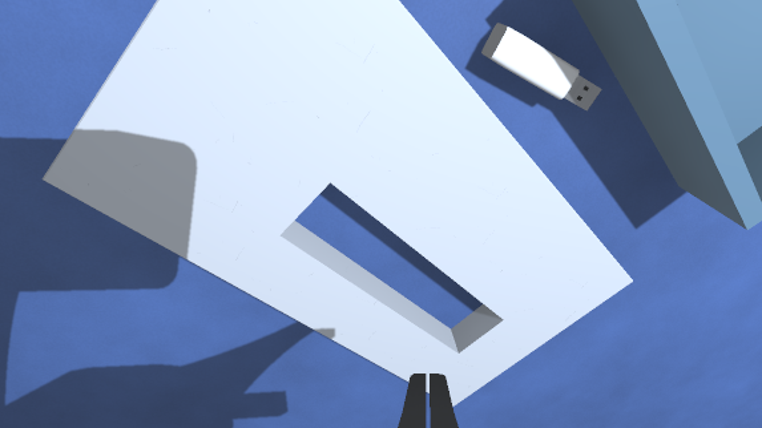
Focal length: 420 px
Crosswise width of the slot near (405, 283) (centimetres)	2.7 cm
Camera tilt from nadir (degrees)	29 deg
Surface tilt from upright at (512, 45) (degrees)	88 deg
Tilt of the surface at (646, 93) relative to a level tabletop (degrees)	90 deg
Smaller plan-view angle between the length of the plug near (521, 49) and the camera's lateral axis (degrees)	25 deg
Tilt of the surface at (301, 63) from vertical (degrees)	90 deg
